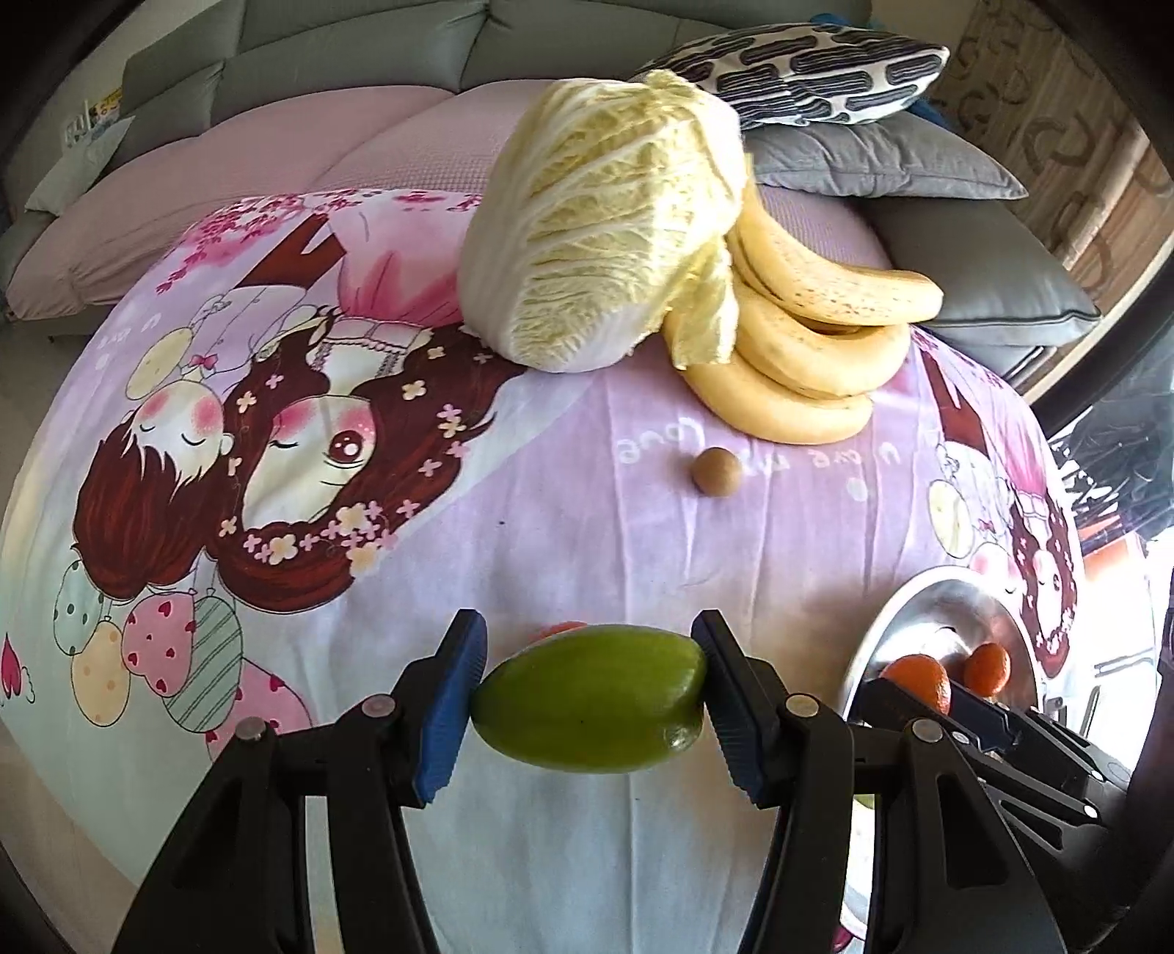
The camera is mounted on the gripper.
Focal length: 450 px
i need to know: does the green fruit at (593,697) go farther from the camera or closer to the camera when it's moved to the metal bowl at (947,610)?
Farther.
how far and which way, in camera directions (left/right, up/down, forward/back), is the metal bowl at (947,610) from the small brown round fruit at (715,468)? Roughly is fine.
Right 17 cm, down 9 cm, back 0 cm.
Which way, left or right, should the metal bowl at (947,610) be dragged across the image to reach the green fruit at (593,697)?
Left.
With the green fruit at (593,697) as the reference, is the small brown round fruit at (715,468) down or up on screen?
Up.
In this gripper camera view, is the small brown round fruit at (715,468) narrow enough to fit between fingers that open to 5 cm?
Yes.
